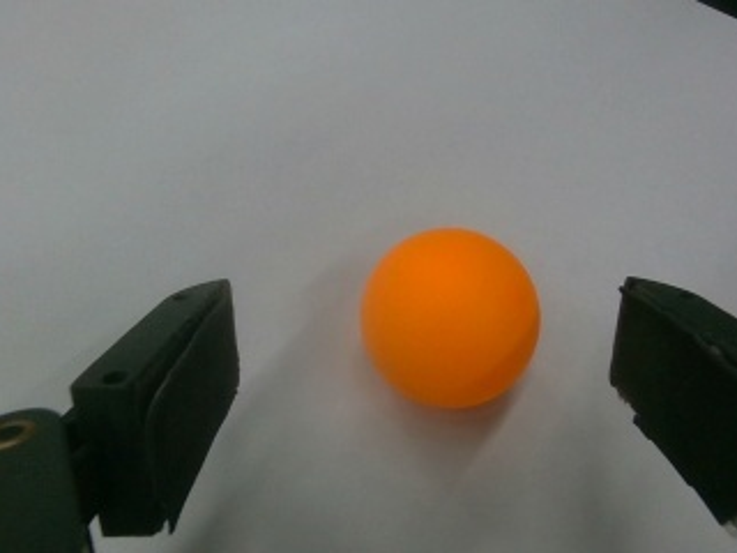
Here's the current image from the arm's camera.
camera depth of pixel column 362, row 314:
11 cm
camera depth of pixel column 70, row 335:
12 cm
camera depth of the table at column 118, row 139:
16 cm
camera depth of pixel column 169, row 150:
16 cm
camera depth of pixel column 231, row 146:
16 cm
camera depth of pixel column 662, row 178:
18 cm
